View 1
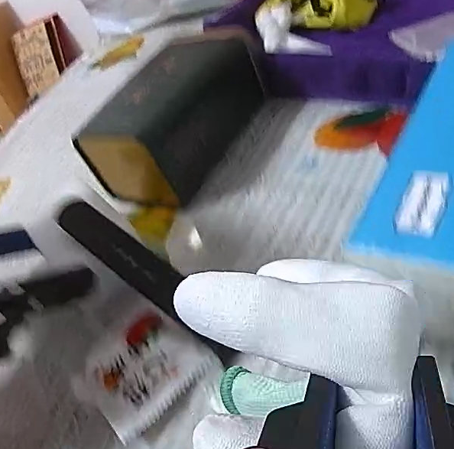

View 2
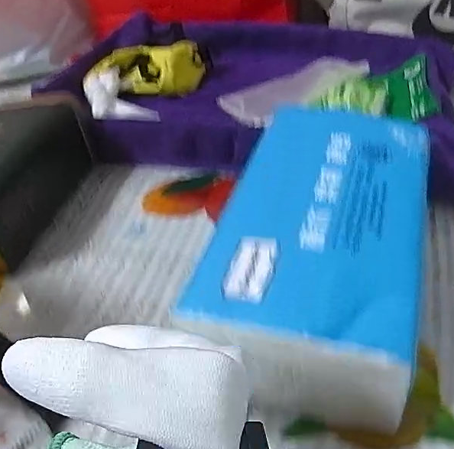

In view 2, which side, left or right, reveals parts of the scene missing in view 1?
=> right
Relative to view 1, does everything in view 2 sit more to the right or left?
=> left
